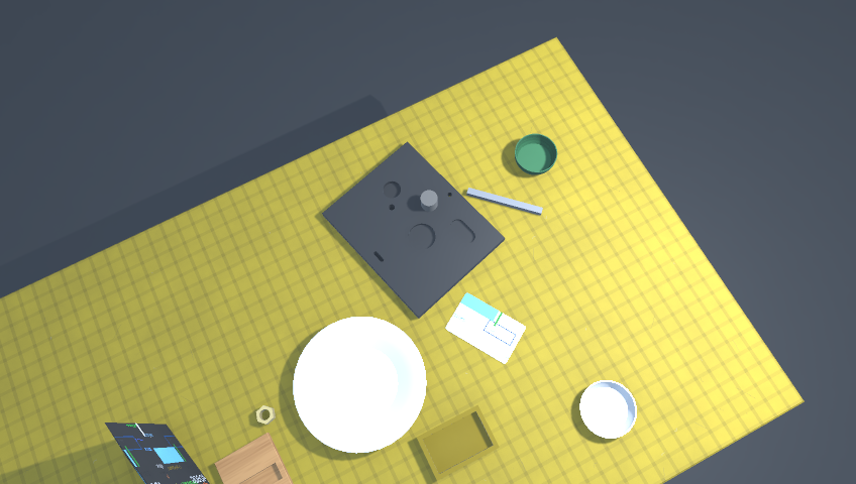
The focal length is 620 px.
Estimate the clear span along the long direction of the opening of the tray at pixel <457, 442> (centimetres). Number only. 7.1
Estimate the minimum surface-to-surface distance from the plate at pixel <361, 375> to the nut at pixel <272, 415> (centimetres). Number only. 3.1
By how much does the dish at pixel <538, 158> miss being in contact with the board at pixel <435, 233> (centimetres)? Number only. 8.2
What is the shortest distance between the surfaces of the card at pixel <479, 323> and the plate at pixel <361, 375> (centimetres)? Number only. 4.8
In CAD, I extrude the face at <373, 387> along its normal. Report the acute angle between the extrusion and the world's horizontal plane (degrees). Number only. 90
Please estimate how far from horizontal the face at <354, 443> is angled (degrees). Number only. 26
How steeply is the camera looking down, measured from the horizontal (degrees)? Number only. 73
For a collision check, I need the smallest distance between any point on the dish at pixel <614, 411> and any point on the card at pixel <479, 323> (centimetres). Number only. 9.6
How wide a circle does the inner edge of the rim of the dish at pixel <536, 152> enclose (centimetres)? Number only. 5.3
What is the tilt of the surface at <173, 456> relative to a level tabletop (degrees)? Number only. 90
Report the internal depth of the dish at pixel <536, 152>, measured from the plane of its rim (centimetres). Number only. 1.9
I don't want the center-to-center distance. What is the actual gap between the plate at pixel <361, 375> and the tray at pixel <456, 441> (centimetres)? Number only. 1.4
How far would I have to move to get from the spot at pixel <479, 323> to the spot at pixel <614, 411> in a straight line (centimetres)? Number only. 19.0
